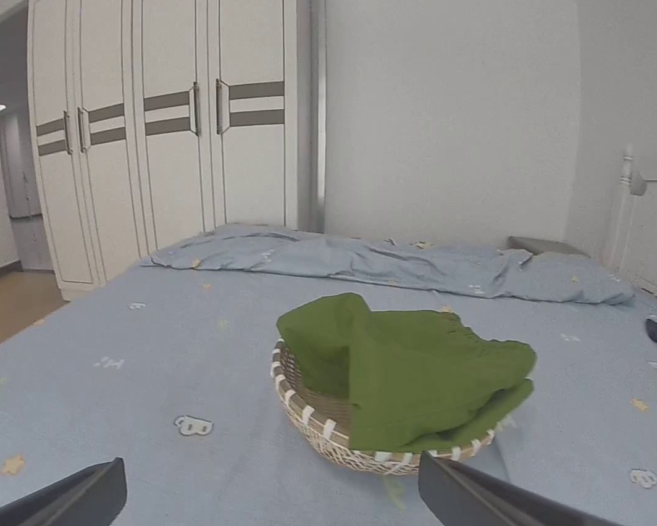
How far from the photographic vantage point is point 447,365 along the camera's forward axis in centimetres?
29.1

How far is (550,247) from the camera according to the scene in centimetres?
164.9

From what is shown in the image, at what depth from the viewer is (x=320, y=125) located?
5.828ft

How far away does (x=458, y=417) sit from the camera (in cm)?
26.8

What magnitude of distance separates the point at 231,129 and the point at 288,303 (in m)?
0.974

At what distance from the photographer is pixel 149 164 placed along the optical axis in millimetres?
1395

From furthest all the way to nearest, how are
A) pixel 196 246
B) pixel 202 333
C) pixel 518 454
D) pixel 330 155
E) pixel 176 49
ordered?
pixel 330 155
pixel 176 49
pixel 196 246
pixel 202 333
pixel 518 454

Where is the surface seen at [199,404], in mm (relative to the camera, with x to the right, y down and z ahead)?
(-170, 190, 379)

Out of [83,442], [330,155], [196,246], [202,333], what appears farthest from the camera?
[330,155]

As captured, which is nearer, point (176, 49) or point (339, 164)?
point (176, 49)

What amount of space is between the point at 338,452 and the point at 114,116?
177.0cm

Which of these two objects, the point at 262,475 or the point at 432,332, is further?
the point at 432,332

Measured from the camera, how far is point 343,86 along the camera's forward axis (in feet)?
5.667

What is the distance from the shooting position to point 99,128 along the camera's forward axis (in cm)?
134.8

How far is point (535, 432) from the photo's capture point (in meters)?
0.371

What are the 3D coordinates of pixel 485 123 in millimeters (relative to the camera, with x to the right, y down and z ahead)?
(912, -807, 1733)

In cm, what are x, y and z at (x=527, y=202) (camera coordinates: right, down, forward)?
(120.6, -38.6, 182.9)

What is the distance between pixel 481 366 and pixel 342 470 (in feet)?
0.610

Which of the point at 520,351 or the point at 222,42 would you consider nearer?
the point at 520,351

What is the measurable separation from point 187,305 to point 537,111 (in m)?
2.111

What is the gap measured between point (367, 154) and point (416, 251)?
89.6cm

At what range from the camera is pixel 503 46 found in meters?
1.596

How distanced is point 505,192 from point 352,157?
36.51 inches
